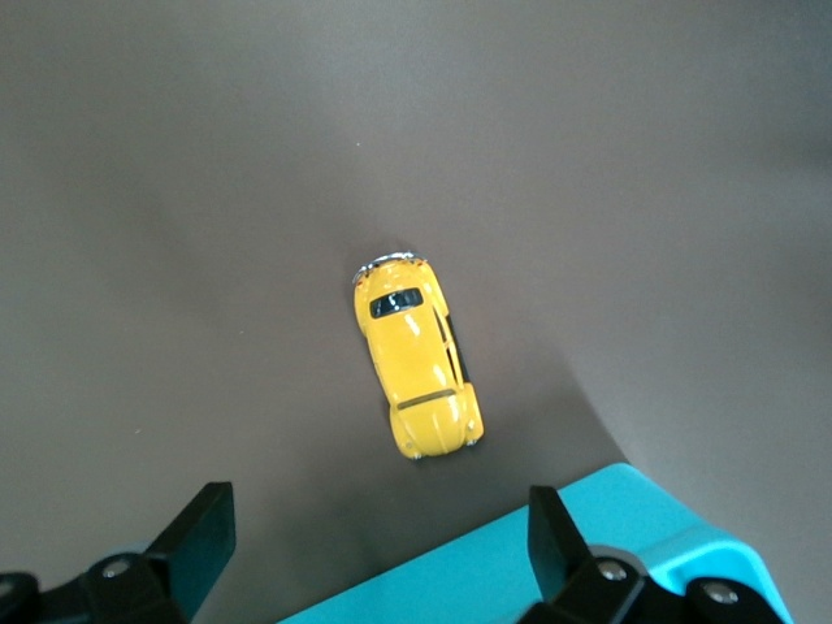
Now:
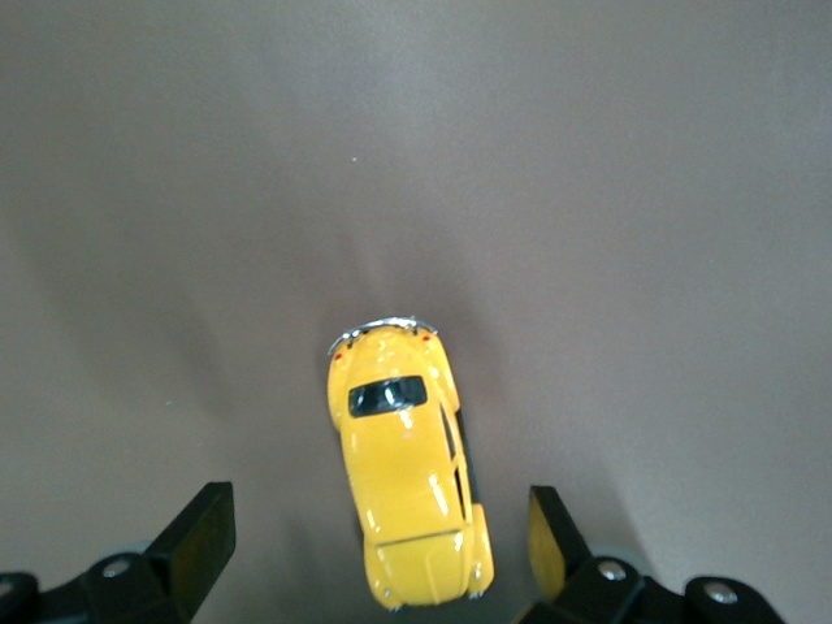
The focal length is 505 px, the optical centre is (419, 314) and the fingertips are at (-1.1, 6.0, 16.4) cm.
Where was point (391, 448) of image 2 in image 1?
[401, 337]
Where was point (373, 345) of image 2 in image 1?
[383, 272]
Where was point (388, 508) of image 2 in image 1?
[402, 379]
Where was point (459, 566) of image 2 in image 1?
[457, 421]
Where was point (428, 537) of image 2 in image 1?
[433, 398]
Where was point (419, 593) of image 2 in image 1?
[431, 443]
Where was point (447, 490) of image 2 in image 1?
[443, 365]
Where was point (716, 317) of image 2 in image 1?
[629, 233]
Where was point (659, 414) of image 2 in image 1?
[595, 306]
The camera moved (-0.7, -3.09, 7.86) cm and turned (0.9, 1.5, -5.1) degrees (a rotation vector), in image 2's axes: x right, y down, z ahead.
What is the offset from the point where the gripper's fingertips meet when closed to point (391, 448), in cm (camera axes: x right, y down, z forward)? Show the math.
Match in image 1: (401, 337)
Lens distortion: small
Without the rotation = (401, 337) rotated by (-0.9, -1.5, 5.1) degrees = (385, 343)
Parallax in y = 343 - 448 = -105 px
Pixels from centre = 343 - 314 = 29 px
Depth = (focal length * move down - pixels from centre * move ahead) / parallax = (505 * (-3.09) - 29 * 7.86) / (-105) = (-1560.45 - 227.94) / (-105) = -1788.39 / (-105) = 17.0 cm
Right of the camera = (x - centre x) * depth / focal length = (391 - 419) * 17.0 / 505 = -0.9 cm
Down from the camera = (y - centre y) * depth / focal length = (448 - 314) * 17.0 / 505 = 4.5 cm
Offset = (right, down, depth) - fingertips = (-0.9, 4.5, 17.0) - (-1.1, 6.0, 16.4) = (0.2, -1.5, 0.6) cm
If I closed now, would that point be between the fingertips? maybe
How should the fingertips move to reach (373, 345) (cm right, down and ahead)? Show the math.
Match in image 1: (383, 272)
Lens distortion: small
Without the rotation = (383, 272) rotated by (-0.9, -1.5, 5.1) degrees = (373, 276)
Parallax in y = 276 - 345 = -69 px
Pixels from centre = 276 - 314 = -38 px
Depth = (focal length * move down - pixels from centre * move ahead) / parallax = (505 * (-3.09) - (-38) * 7.86) / (-69) = (-1560.45 - (-298.68)) / (-69) = -1261.77 / (-69) = 18.3 cm
Right of the camera = (x - centre x) * depth / focal length = (373 - 419) * 18.3 / 505 = -1.7 cm
Down from the camera = (y - centre y) * depth / focal length = (345 - 314) * 18.3 / 505 = 1.1 cm
Offset = (right, down, depth) - fingertips = (-1.7, 1.1, 18.3) - (-1.1, 6.0, 16.4) = (-0.6, -4.9, 1.9) cm
If I closed now, would that point be between the fingertips? no
